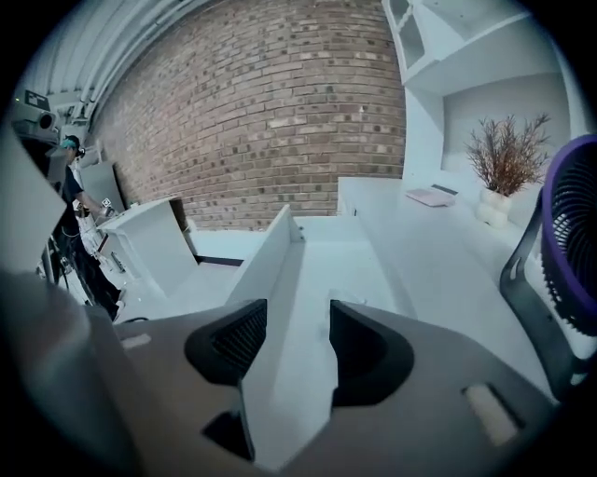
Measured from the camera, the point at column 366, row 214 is 296 millimeters away.
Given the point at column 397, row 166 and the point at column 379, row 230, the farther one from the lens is the point at column 397, row 166.
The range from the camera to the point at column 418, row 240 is 191 millimeters.
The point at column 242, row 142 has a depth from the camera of 790 millimeters.
